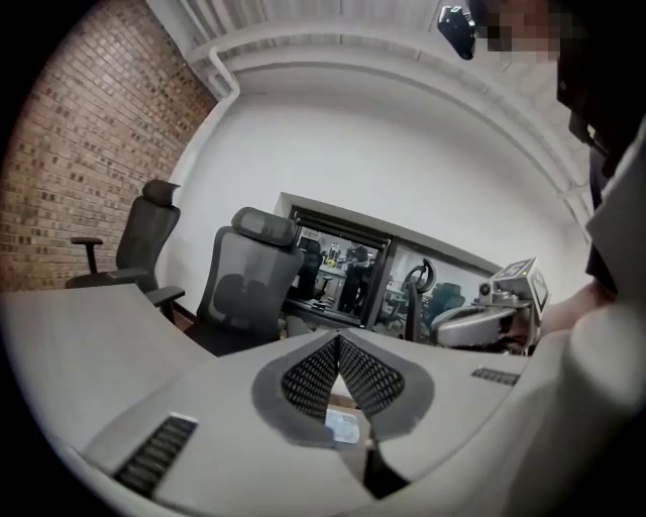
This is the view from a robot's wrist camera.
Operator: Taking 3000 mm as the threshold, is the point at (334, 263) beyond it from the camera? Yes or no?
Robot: No.
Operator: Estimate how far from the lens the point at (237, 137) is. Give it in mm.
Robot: 1089 mm.
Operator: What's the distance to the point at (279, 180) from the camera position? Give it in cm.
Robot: 105.7 cm.
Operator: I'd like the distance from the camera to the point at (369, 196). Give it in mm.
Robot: 1046 mm.
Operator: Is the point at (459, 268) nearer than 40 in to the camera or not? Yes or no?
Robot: No.
